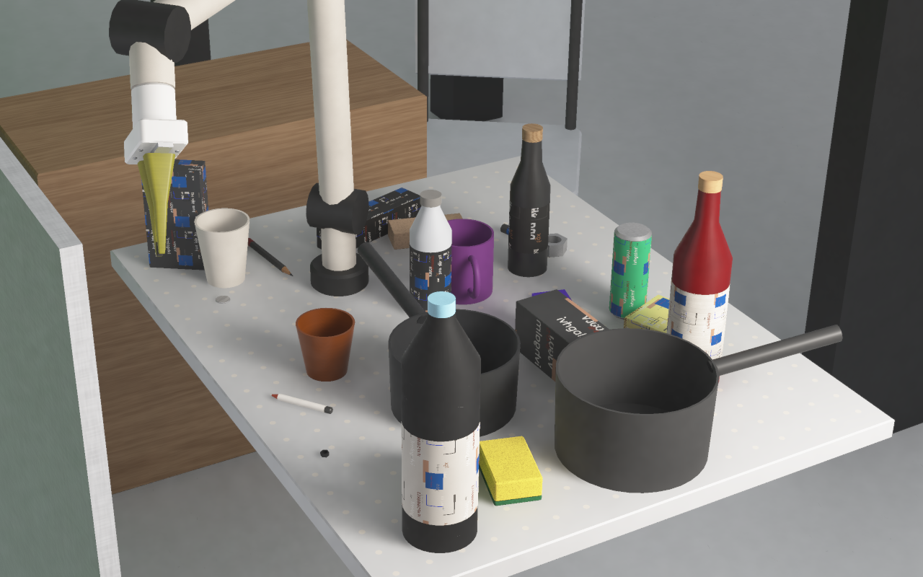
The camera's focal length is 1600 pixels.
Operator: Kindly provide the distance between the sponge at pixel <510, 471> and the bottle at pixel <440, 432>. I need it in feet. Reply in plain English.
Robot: In the real scene, the sponge at pixel <510, 471> and the bottle at pixel <440, 432> are separated by 0.6 feet, point to point.
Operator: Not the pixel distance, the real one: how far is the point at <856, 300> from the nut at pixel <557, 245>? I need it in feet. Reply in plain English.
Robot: Measured in 3D, the distance from the point at <856, 300> to the nut at pixel <557, 245> is 4.0 feet.
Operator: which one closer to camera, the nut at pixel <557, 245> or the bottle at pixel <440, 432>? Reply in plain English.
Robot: Comparing the nut at pixel <557, 245> with the bottle at pixel <440, 432>, the nearer to the camera is the bottle.
